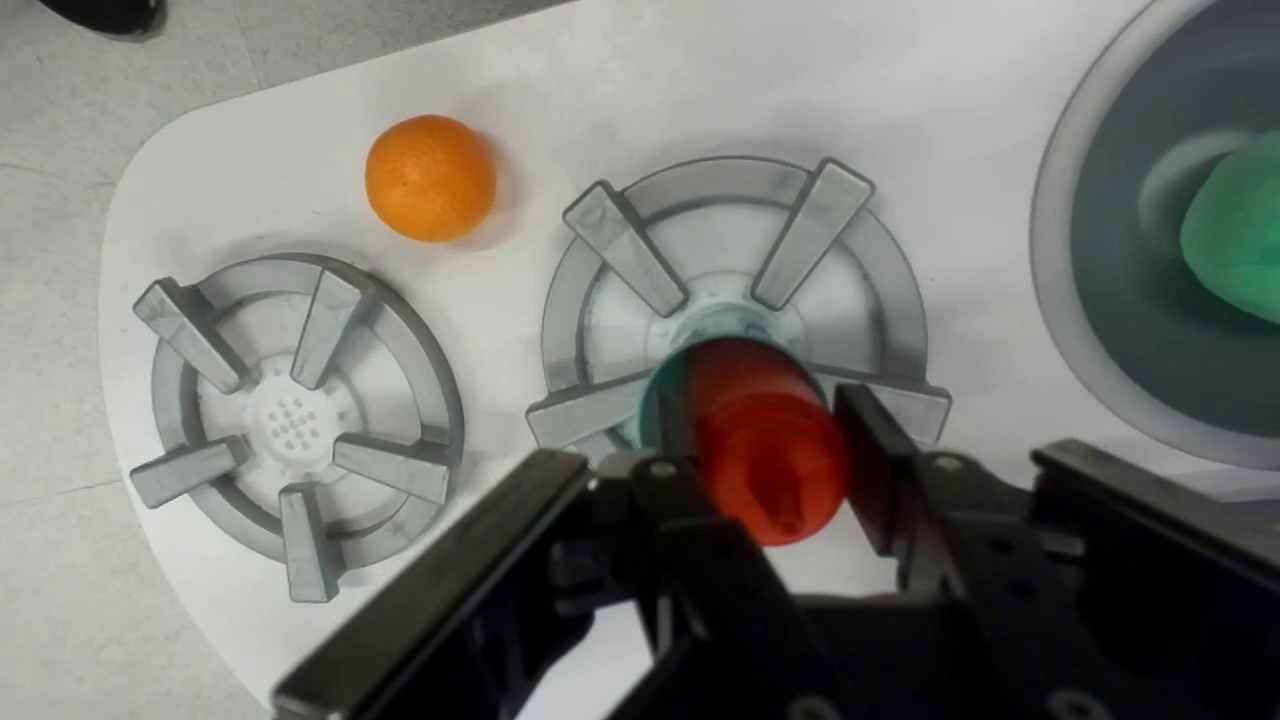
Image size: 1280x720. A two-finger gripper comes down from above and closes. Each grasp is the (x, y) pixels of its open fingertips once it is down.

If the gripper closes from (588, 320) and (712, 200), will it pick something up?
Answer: Yes

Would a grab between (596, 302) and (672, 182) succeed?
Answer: Yes

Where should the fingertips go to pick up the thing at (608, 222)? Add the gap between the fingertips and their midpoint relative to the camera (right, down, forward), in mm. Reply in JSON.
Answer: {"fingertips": [[596, 289], [680, 205]], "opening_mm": 40, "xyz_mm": [-1, -38, 246]}

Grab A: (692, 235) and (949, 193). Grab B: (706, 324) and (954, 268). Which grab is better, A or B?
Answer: A

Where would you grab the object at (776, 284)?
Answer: [[768, 198], [862, 246]]

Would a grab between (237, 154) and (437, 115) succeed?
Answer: No

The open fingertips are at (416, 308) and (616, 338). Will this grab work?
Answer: No

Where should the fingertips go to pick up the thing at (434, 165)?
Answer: [[443, 83], [456, 267]]

